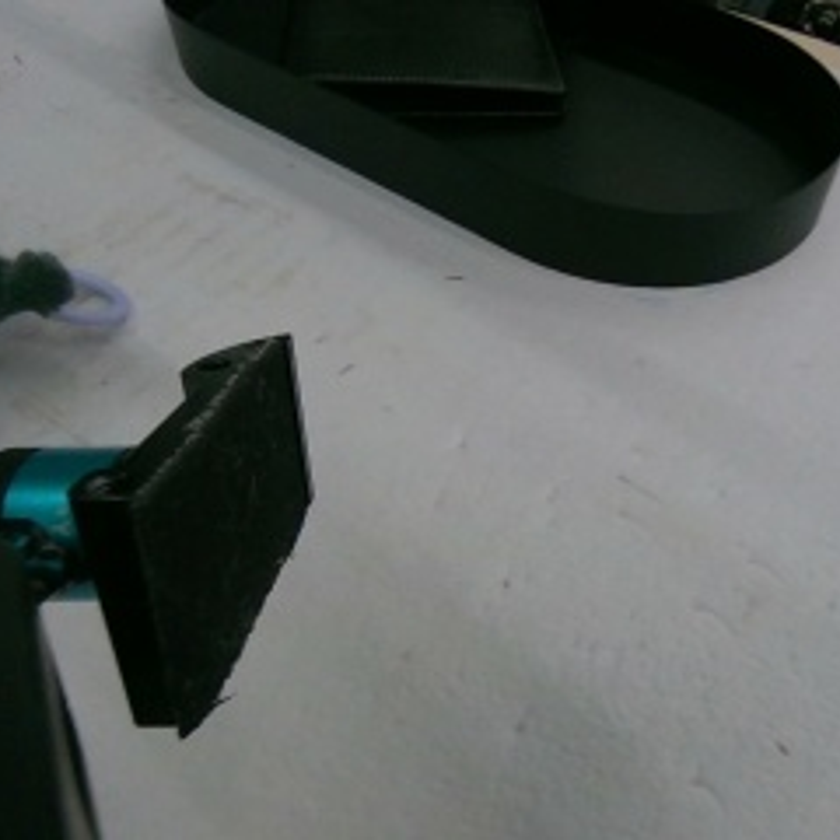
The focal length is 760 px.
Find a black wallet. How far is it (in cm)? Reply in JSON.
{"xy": [421, 57], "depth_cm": 30.3}
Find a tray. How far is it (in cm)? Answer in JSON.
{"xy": [652, 190], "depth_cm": 28.5}
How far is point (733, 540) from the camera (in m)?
0.191
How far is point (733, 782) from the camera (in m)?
0.154
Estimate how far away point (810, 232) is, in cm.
27.2
